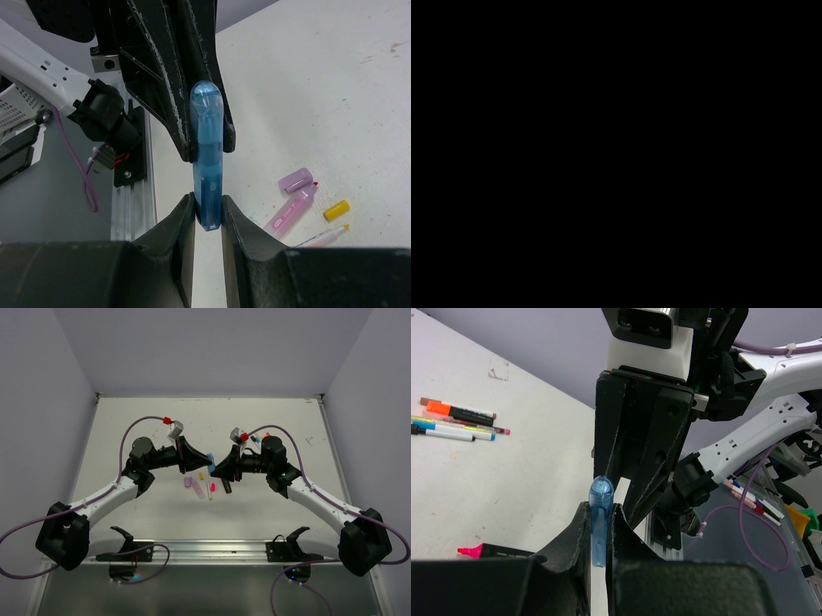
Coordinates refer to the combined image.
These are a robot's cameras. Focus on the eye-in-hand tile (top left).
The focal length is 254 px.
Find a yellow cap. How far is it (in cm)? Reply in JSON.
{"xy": [336, 210], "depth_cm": 30.9}
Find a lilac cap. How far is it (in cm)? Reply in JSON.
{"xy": [295, 180], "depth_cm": 34.1}
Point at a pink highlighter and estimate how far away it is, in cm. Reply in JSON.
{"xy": [292, 210], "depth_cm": 32.5}
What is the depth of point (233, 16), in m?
0.65
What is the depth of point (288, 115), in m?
0.42
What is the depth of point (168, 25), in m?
0.11
